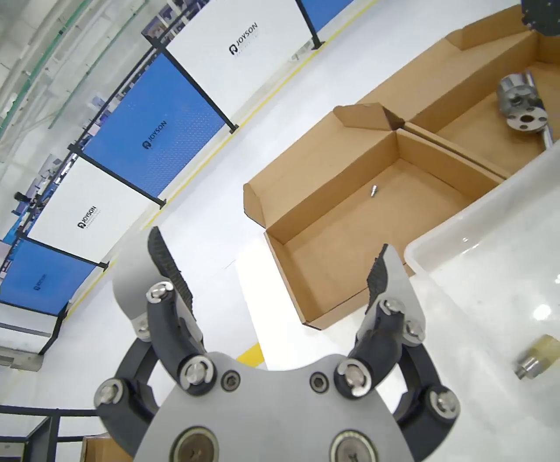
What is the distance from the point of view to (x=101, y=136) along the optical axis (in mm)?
2127

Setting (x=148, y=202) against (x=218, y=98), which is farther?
(x=148, y=202)

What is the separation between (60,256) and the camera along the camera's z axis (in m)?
2.73

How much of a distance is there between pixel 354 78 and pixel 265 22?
1246 mm

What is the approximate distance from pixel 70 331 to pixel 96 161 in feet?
7.96

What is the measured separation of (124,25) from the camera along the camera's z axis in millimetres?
3376

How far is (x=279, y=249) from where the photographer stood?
431 mm

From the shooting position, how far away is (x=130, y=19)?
3334mm

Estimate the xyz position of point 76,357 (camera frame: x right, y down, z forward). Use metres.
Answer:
(-2.278, 1.430, 2.271)

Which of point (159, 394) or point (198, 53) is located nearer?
point (159, 394)

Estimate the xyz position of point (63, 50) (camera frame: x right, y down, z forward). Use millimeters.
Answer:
(-3832, -3419, 3350)

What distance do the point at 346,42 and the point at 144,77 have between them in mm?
2081

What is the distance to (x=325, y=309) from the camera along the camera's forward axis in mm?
356

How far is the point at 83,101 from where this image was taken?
3.81m

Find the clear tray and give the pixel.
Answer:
(441, 245)

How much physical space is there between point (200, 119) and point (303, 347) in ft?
8.83

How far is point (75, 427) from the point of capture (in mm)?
1657

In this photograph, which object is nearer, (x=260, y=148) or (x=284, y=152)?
(x=284, y=152)
